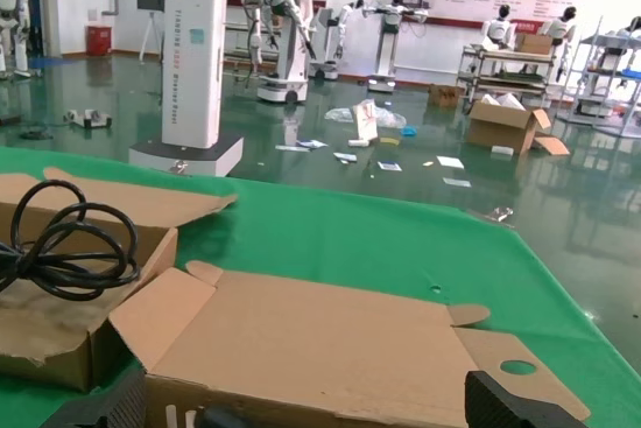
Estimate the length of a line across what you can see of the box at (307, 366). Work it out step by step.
Real span ≈ 30.4 cm
Edges: (130, 347), (575, 397)
Span in pixels = √((575 − 130)² + (397 − 347)²) = 448 px
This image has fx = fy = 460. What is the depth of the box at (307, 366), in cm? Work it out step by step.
Distance = focal length × real span / span in pixels = 460 × 30.4 / 448 = 31.2 cm
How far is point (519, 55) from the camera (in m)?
6.150
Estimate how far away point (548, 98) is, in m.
6.320
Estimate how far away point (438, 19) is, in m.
6.537
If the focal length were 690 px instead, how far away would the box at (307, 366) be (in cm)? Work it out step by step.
Distance = focal length × real span / span in pixels = 690 × 30.4 / 448 = 46.8 cm
